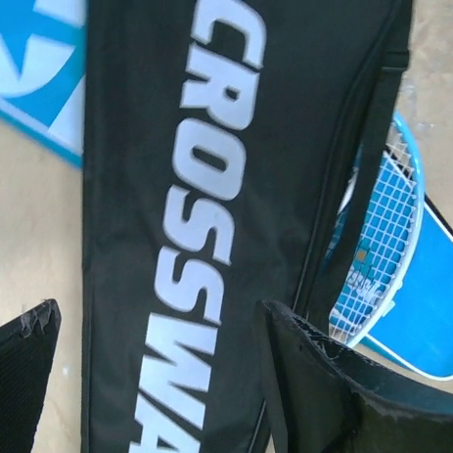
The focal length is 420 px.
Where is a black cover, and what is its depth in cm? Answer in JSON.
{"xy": [241, 90], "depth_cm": 28.1}
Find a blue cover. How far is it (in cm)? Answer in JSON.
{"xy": [430, 335], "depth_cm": 34.5}
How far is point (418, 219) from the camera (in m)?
0.333
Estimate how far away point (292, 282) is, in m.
0.294
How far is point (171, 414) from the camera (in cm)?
28.6
